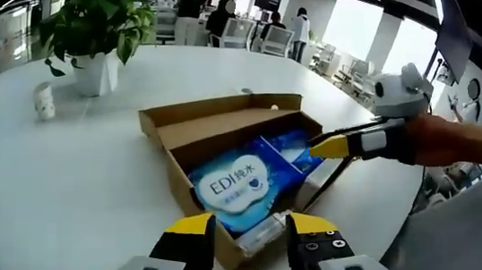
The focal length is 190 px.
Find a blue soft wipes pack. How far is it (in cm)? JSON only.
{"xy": [238, 185], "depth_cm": 26.6}
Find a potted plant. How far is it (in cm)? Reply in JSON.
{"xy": [111, 9], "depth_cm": 23.0}
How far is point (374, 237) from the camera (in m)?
0.272
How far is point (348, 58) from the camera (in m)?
4.349
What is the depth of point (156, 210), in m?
0.230
